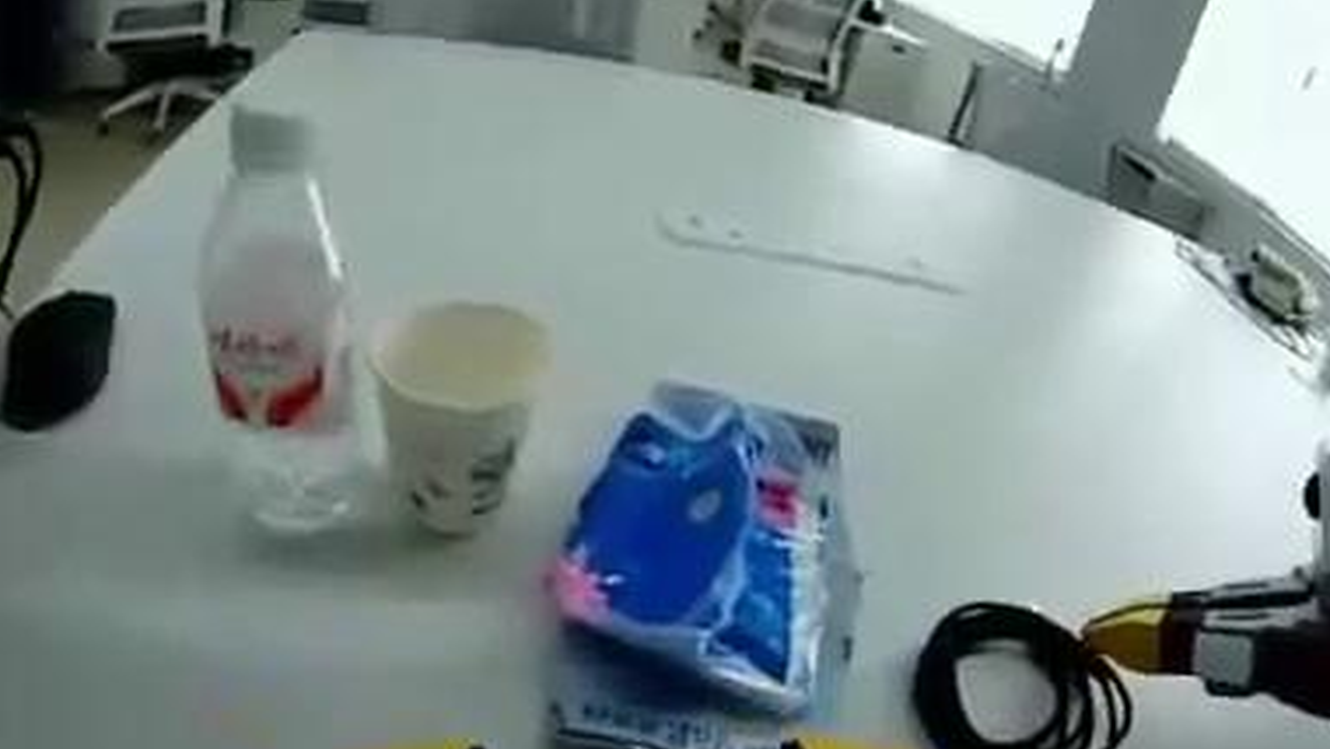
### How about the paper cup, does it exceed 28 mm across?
yes

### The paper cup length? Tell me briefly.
94 mm or so.

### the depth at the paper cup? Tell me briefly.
About 250 mm.

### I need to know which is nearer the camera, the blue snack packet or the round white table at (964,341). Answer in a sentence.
The blue snack packet is closer to the camera.

